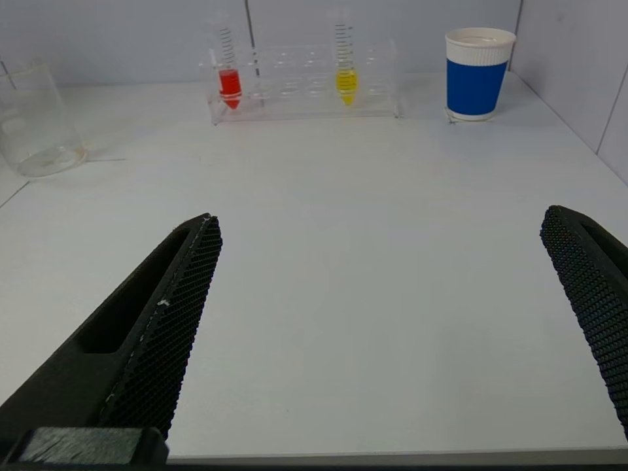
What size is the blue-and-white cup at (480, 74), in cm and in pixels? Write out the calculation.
True span: about 11.1 cm
Edges: (480, 27), (480, 120)
Span in the image = 120 - 27 = 93 px
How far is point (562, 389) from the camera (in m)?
0.234
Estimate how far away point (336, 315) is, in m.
0.283
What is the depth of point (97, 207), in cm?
39.9
